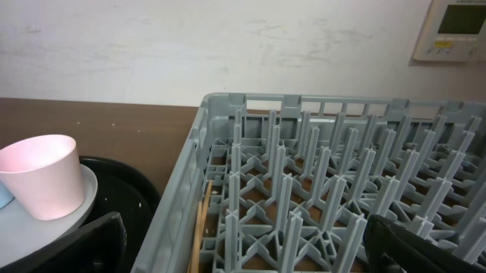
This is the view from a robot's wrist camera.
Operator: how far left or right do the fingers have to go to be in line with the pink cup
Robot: left 210 mm
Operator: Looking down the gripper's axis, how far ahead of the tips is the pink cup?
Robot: 140 mm
